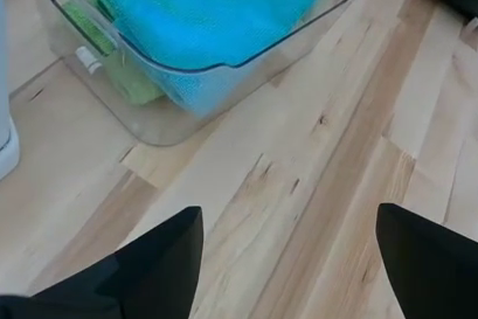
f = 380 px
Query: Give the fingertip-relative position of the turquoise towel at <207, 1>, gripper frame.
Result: 47mm left, then 68mm up, then 223mm forward
